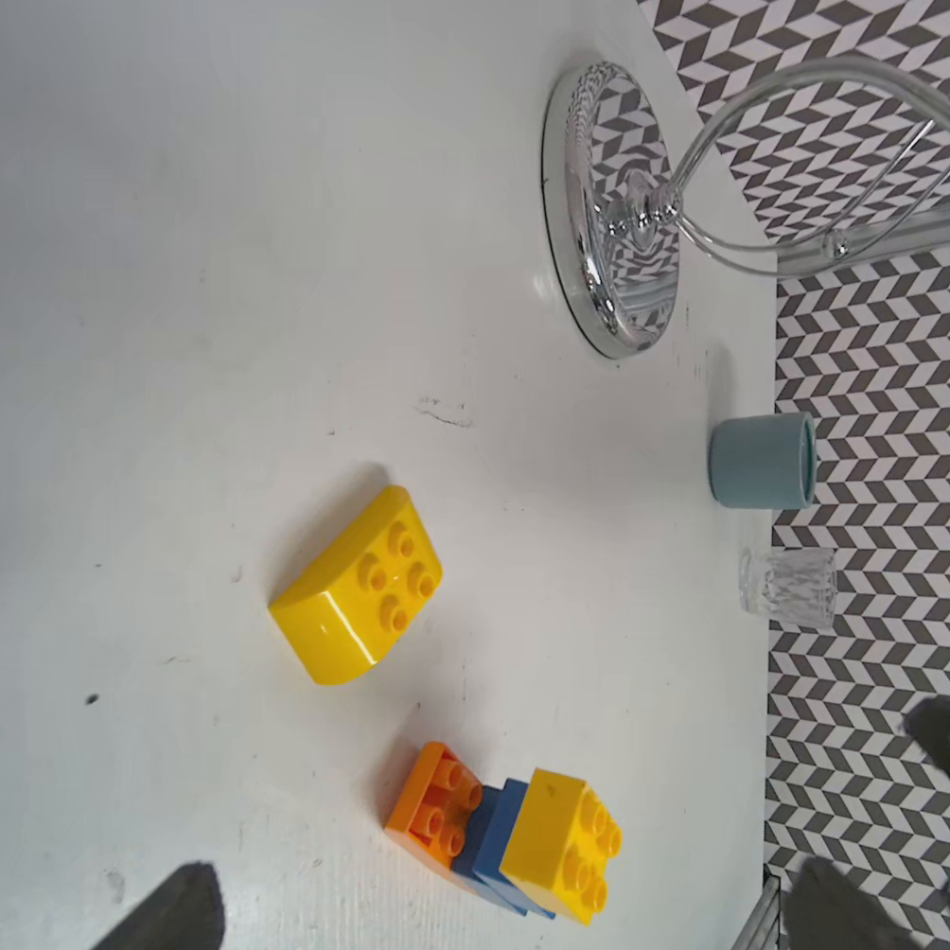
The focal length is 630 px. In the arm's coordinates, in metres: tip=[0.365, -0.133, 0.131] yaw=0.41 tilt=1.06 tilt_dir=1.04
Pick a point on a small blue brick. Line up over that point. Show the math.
Small blue brick: pixel (470, 845)
Spot straight below the gripper: (97, 744)
Error right in the picture ≈ 0.127 m
Error up in the picture ≈ -0.061 m
Picture right, in the arm's axes = (cos(yaw), sin(yaw)) = (cos(0.41), sin(0.41)) = (0.917, 0.399)
Picture up, in the arm's axes = (-sin(yaw), cos(yaw)) = (-0.399, 0.917)
Move = error right × picture right + error up × picture up = 0.127 × (0.917, 0.399) + (-0.061) × (-0.399, 0.917) = (0.141, -0.005) m
New position = tip + move = (0.365, -0.133) + (0.141, -0.005) = (0.506, -0.138) m
Length of the move = √(0.141² + (-0.005)²) = 0.141 m
Lined up to begin with (within 0.02 m)? 0.141 ≥ 0.02, so no
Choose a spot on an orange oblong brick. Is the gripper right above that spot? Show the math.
Orange oblong brick: pixel (439, 798)
Spot straight below the gripper: (97, 744)
Error right in the picture ≈ 0.117 m
Error up in the picture ≈ -0.042 m
Picture right, in the arm's axes = (cos(yaw), sin(yaw)) = (cos(0.41), sin(0.41)) = (0.917, 0.399)
Picture up, in the arm's axes = (-sin(yaw), cos(yaw)) = (-0.399, 0.917)
Move = error right × picture right + error up × picture up = 0.117 × (0.917, 0.399) + (-0.042) × (-0.399, 0.917) = (0.124, 0.008) m
New position = tip + move = (0.365, -0.133) + (0.124, 0.008) = (0.489, -0.125) m
Length of the move = √(0.124² + 0.008²) = 0.124 m
Lined up (within 0.02 m)? 0.124 ≥ 0.02, so no
